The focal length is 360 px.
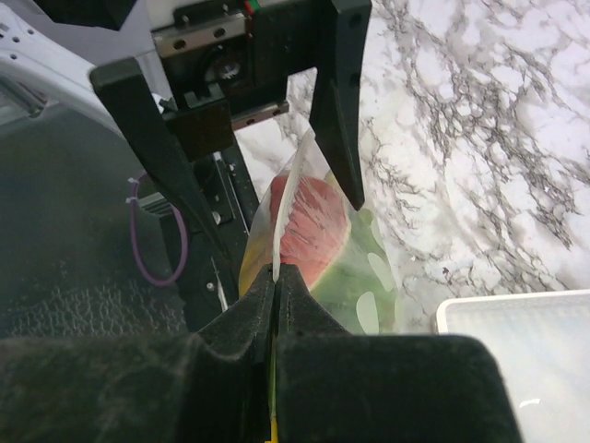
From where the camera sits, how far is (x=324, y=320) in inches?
3.36

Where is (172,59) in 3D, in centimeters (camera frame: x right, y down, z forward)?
(-6.2, -8.1, 17.8)

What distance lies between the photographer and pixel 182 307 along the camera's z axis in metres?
0.518

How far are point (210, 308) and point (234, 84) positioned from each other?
373 millimetres

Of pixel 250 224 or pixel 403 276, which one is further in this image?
pixel 250 224

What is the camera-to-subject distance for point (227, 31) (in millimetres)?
175

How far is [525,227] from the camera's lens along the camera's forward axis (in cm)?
50.6

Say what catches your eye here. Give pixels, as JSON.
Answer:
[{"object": "zipper", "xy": [286, 198]}]

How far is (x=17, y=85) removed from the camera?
60.4 cm

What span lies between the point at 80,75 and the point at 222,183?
0.780 feet

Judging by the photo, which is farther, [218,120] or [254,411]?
[218,120]

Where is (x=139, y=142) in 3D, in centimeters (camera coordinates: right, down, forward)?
(-7.6, -3.9, 17.2)

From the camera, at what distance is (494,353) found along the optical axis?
456mm

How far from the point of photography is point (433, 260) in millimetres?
505

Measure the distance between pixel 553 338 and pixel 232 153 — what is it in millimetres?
525

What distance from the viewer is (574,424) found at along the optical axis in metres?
0.422

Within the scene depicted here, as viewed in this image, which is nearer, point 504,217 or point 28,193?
point 504,217
